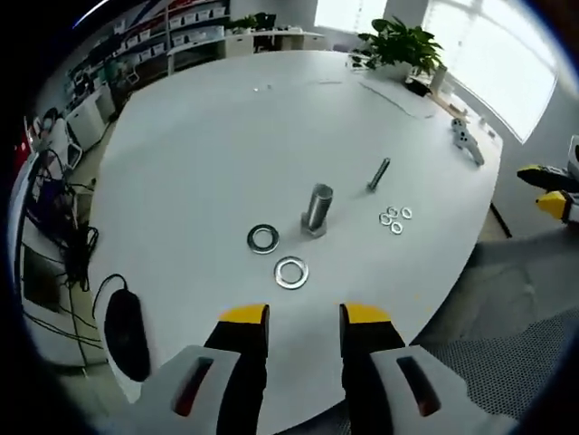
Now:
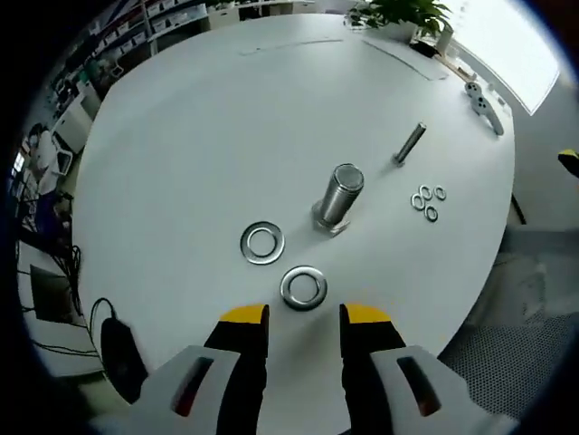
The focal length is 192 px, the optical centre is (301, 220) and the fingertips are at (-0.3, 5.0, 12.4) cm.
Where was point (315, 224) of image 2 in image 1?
[302, 229]
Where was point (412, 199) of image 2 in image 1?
[380, 217]
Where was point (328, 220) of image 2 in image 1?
[312, 225]
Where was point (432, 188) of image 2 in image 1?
[399, 208]
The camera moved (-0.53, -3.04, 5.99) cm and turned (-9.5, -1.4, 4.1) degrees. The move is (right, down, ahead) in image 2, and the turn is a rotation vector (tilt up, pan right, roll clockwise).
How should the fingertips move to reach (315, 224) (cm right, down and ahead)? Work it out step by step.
In image 1: (302, 229)
Lens distortion: small
With the camera's turn undone = (302, 229) rotated by (9.5, 1.4, -4.1) degrees = (306, 197)
Shift in y = 197 − 224 = -27 px
Pixels from centre = 197 − 220 = -23 px
Depth = (focal length × move down − pixels from centre × move ahead) ÷ shift = (192 × (-3.04) − (-23) × 5.99) ÷ (-27) = (-583.68 − (-137.77)) ÷ (-27) = -445.91 ÷ (-27) = 16.5 cm
Right of the camera = (x − centre x) × depth ÷ focal length = (315 − 301) × 16.5 ÷ 192 = 1.2 cm
Down from the camera = (y − centre y) × depth ÷ focal length = (224 − 220) × 16.5 ÷ 192 = 0.3 cm
From the fingertips = (right, down, depth) − fingertips = (1.2, 0.3, 16.5) − (-0.3, 5.0, 12.4) = (1.5, -4.7, 4.1) cm
Would the fingertips close on that exact spot? no
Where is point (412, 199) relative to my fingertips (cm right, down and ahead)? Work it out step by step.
In image 1: (380, 217)
Lens distortion: too large to triangulate
Estimated depth ≈ 17.6 cm
Right of the camera ≈ 11.6 cm
Down from the camera ≈ -2.1 cm
From the fingertips = (right, down, depth) − fingertips = (11.6, -2.1, 17.6) − (-0.3, 5.0, 12.4) = (11.9, -7.1, 5.2) cm
Would the fingertips close on that exact spot? no
